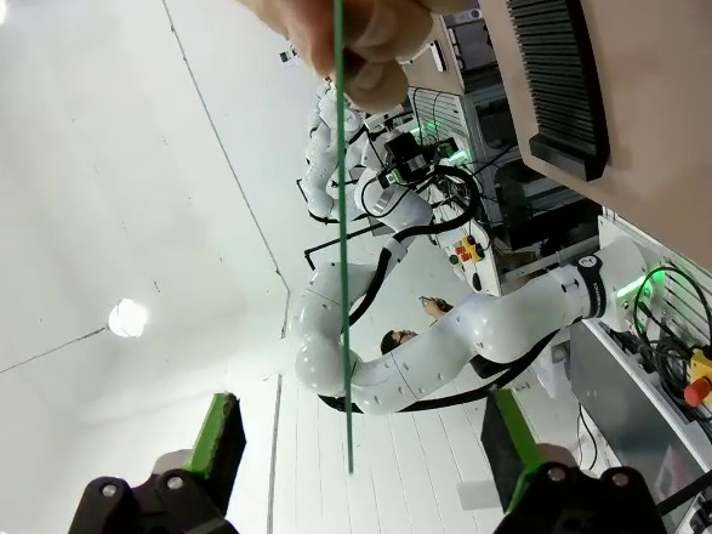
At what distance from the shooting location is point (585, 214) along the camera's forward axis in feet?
7.159

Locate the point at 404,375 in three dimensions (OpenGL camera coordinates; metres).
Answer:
(0.089, -0.198, -0.779)

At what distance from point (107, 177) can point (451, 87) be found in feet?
14.742

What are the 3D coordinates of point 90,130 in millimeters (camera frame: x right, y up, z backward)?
(-3109, 1626, -4296)

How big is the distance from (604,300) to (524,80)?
1.435ft

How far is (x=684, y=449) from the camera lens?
0.617 m

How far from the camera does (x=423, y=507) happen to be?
2.512 meters

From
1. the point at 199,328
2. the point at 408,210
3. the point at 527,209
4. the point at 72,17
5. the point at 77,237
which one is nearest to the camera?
the point at 408,210

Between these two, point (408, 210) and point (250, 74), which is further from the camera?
point (250, 74)

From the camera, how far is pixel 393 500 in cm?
263.1

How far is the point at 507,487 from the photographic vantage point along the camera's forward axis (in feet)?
0.342

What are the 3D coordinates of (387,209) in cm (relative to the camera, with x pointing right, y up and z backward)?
(6.4, 11.7, -87.9)

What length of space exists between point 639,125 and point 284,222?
489.9cm

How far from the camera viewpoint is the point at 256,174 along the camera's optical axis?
4839 mm

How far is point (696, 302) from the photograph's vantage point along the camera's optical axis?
593 millimetres

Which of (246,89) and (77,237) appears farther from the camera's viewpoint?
(77,237)

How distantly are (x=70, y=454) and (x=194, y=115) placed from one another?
4.146 m

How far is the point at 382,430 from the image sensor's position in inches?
128.10

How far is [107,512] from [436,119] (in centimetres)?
227.0

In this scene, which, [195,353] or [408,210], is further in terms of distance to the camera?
[195,353]

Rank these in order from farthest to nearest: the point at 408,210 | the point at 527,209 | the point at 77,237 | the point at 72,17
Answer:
the point at 77,237 → the point at 72,17 → the point at 527,209 → the point at 408,210

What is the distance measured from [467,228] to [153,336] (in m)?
5.090

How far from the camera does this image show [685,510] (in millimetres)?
628
